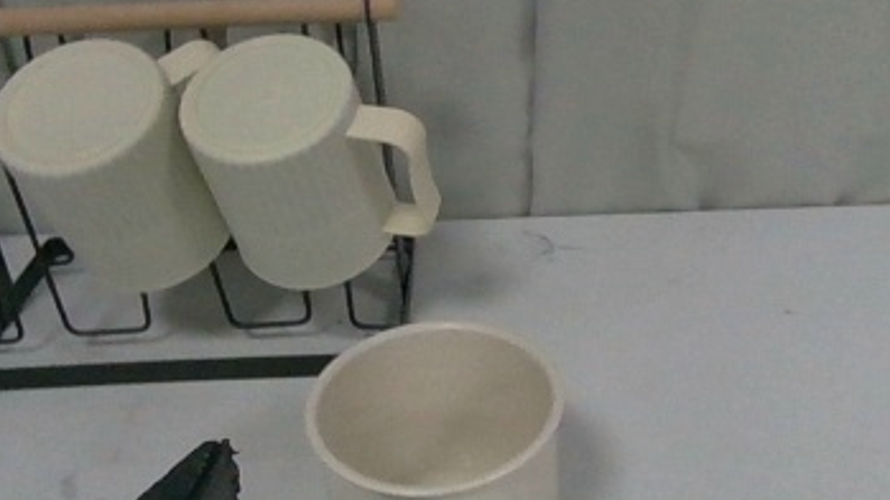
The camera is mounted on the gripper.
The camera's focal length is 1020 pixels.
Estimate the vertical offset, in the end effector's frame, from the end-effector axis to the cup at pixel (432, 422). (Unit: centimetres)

down 22.1

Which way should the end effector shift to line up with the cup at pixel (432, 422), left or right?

left

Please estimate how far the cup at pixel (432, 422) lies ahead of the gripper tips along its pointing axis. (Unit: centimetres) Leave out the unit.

25.5

